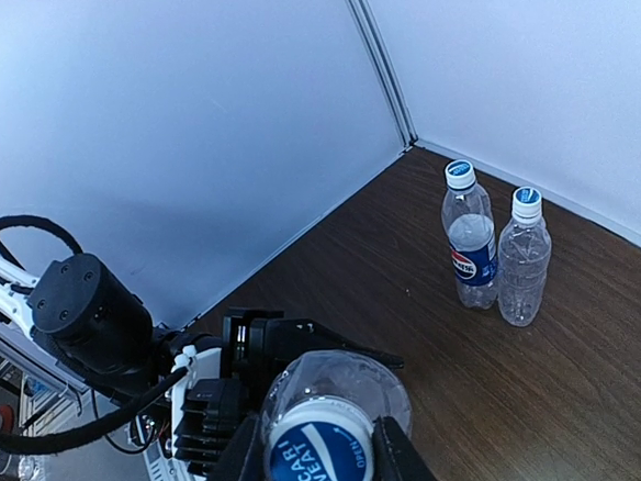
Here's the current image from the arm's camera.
What's the depth of pixel x=40, y=84 in this frame, in millimetres?
~439mm
Need depth of pixel x=47, y=418 from the camera. [millimetres]
~690mm
Compute the depth of pixel x=0, y=112 in camera coordinates. [millimetres]
~418mm
Looking at this photo, what's the depth of pixel x=535, y=342, in millimetres?
~428mm
Give the depth of pixel x=581, y=404 relative to the camera. [millimetres]
~345mm
What's the distance from my viewpoint to pixel x=512, y=311, in millimetres?
~434mm
